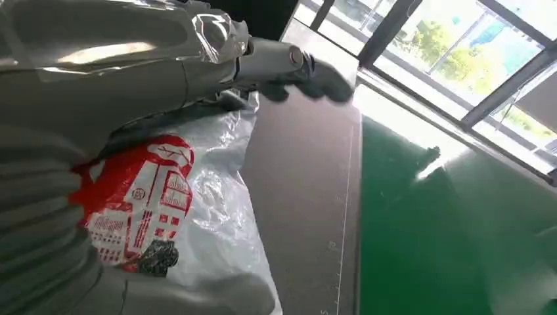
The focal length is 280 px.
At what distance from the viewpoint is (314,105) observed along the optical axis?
362 millimetres
